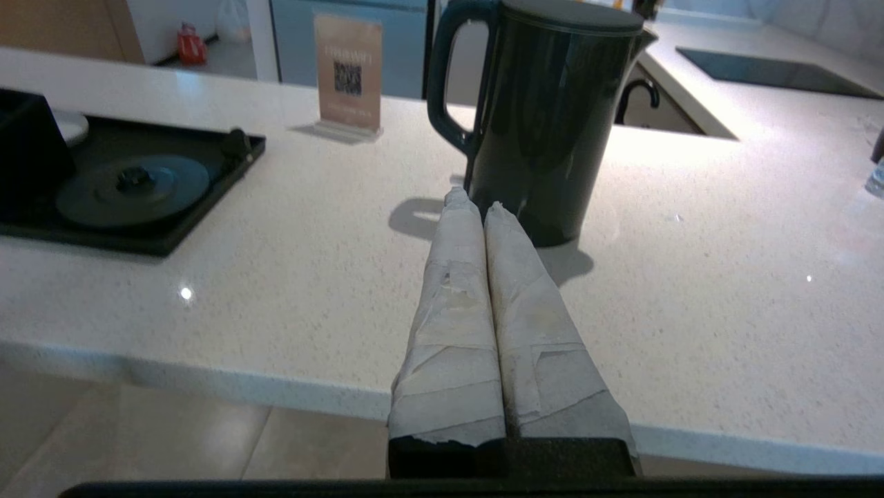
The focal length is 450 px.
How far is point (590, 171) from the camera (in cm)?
44.8
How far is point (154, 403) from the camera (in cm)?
119.1
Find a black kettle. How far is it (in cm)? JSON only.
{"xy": [546, 118], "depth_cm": 40.3}
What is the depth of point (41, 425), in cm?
106.3
